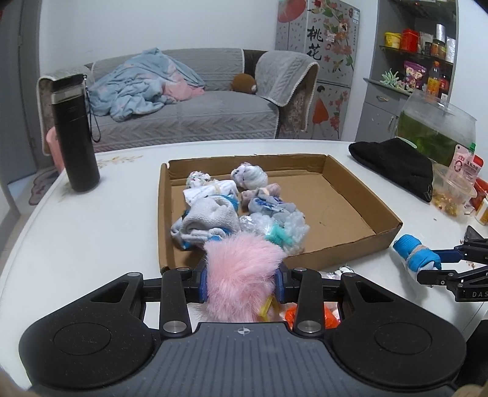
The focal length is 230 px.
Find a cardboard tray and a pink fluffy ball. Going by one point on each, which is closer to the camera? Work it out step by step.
Cardboard tray: pixel (351, 223), depth ≈ 34.1 cm
Pink fluffy ball: pixel (243, 262), depth ≈ 11.8 cm
Comparison: 11.8 < 34.1
Closer to the camera: pink fluffy ball
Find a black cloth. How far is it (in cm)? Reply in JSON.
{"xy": [393, 159], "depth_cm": 48.3}
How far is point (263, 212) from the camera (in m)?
0.30
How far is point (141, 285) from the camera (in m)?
0.09
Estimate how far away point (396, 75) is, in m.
1.11
